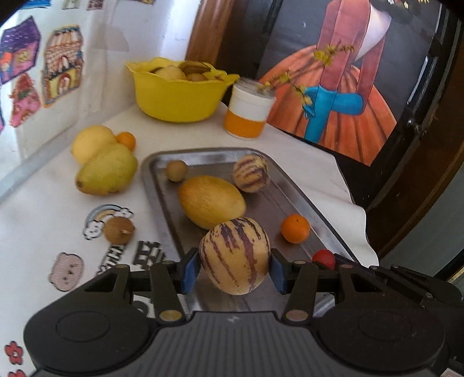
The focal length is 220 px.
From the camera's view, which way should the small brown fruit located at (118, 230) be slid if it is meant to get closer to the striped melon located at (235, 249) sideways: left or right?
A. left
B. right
B. right
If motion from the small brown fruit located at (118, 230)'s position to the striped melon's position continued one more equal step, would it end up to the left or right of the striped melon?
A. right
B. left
A. right
